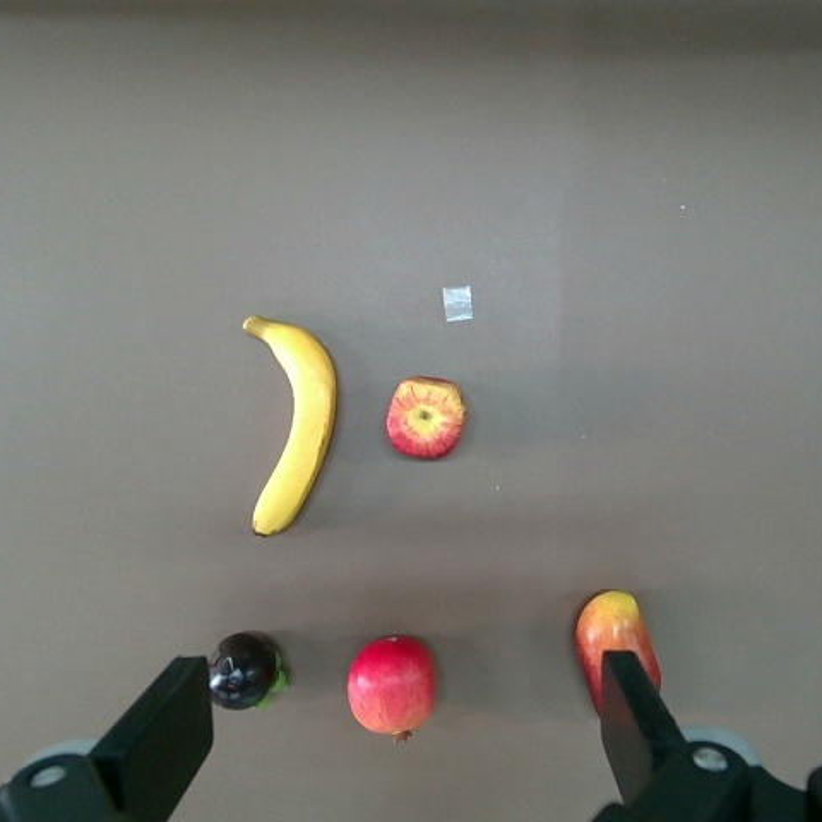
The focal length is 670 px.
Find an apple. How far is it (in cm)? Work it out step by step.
Location: (425, 415)
Opposite edges: (425, 377), (425, 458)
Size in pixels = 458 - 377 = 81 px
Actual size ≈ 6.5 cm
Depth = focal length × actual size / size in pixels = 670 × 6.5 / 81 = 53.8 cm
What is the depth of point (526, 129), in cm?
57.9
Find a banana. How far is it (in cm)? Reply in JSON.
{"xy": [303, 360], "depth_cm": 56.2}
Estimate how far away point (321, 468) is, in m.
0.598
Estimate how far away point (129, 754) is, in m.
0.117
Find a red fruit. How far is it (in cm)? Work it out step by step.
Location: (391, 677)
Opposite edges: (391, 637), (391, 735)
Size in pixels = 735 - 637 = 98 px
Actual size ≈ 7.7 cm
Depth = focal length × actual size / size in pixels = 670 × 7.7 / 98 = 52.6 cm
